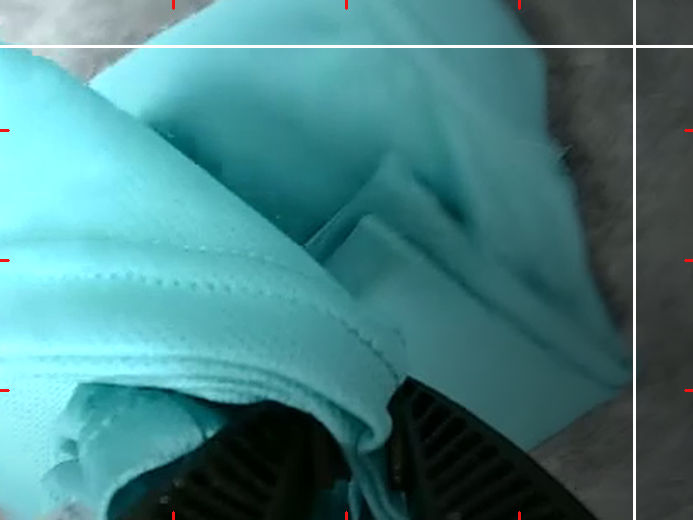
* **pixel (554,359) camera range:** 0.190 meters
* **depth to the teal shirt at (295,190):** 0.177 meters
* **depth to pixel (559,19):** 0.190 meters
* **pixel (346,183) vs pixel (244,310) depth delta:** 0.059 meters
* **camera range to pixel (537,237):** 0.180 meters
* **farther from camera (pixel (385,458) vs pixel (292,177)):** Pixel (292,177)
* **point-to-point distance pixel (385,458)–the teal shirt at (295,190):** 0.076 meters
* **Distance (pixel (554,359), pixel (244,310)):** 0.100 meters
